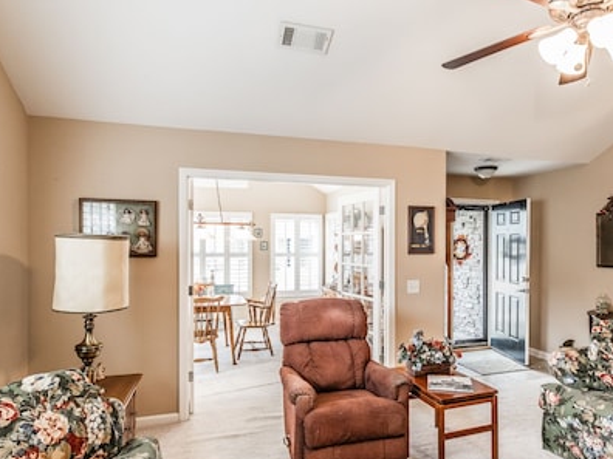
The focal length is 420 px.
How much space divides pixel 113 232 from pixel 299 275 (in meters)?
4.73

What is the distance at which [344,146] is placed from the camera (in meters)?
3.95

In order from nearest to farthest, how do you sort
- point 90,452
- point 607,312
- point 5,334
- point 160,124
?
point 90,452
point 5,334
point 160,124
point 607,312

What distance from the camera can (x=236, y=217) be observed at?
7.58 metres

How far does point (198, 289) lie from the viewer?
20.4 ft

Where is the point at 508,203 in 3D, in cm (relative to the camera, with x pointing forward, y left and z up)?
(526, -263, 33)

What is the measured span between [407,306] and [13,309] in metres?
3.19

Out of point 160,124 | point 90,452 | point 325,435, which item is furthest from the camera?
point 160,124

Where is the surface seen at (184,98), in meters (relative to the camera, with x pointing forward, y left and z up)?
(3.31, 0.90, 0.99)

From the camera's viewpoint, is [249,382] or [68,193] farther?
[249,382]

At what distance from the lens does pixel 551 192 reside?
5.16m

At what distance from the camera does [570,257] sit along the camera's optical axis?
15.9 feet

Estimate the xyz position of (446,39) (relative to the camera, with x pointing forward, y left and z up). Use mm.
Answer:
(2896, -984, 1318)

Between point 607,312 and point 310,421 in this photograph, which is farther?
point 607,312

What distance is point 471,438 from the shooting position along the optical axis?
2984 mm

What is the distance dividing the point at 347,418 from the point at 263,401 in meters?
1.70

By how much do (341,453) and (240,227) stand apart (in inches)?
209

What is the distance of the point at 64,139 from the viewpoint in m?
3.43

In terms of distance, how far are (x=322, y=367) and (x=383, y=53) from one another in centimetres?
228

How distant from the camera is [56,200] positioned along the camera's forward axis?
3.41 metres

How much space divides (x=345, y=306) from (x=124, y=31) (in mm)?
2366

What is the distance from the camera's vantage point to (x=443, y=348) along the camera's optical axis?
9.78 feet

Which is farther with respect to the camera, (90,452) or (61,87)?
(61,87)
